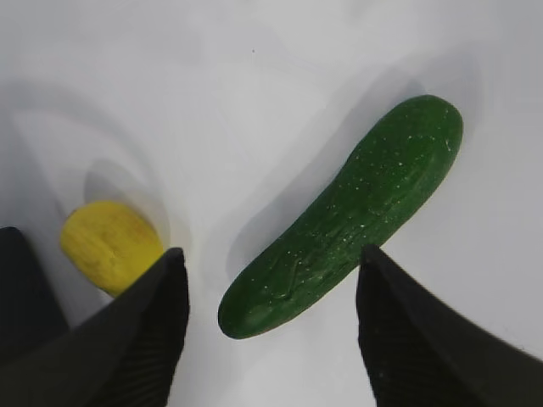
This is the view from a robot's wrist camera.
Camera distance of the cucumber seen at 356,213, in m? ~0.214 m
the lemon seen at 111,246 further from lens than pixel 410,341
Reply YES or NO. YES
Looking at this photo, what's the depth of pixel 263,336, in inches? ~11.1 in
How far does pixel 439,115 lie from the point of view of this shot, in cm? ~20.4 cm
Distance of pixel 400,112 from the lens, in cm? ~21.5 cm
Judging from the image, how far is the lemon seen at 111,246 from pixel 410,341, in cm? ~22.3 cm
